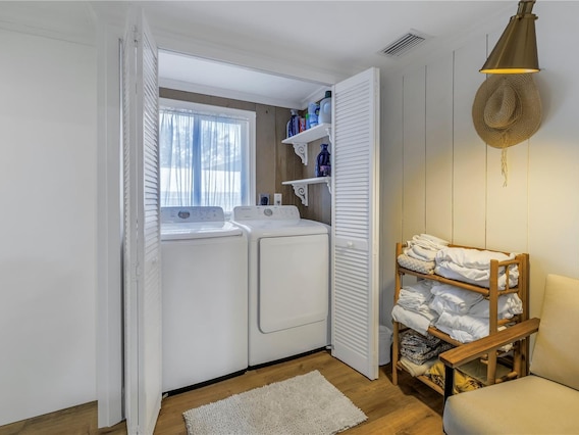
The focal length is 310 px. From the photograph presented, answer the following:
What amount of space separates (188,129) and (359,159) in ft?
5.09

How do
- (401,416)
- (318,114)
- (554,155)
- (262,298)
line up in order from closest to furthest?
(554,155) < (401,416) < (262,298) < (318,114)

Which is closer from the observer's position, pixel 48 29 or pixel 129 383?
pixel 129 383

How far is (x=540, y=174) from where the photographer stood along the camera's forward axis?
1472 millimetres

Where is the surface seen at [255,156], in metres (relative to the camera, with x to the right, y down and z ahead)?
(-0.32, -0.58, 2.99)

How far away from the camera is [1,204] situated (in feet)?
5.58

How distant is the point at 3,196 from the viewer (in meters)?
1.70

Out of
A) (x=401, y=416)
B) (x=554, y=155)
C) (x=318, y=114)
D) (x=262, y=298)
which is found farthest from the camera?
(x=318, y=114)

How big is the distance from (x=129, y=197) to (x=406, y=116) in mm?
1896

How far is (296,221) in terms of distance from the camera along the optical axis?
2.85 meters

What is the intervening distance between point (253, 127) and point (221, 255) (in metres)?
1.44

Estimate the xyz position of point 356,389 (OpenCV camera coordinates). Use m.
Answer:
(0.42, 1.08, 1.95)

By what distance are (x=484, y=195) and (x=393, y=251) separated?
2.72 feet

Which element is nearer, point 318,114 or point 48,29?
point 48,29

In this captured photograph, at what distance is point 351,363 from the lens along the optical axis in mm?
2212

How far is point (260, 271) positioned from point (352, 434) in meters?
1.07

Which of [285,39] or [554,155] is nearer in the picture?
[554,155]

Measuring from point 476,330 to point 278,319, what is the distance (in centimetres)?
126

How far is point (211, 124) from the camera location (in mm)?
2845

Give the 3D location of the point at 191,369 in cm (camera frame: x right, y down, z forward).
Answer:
(-61, 95, 199)

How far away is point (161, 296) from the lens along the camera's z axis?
185cm

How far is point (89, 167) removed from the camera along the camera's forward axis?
6.04ft

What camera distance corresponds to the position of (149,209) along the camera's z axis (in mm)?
1559
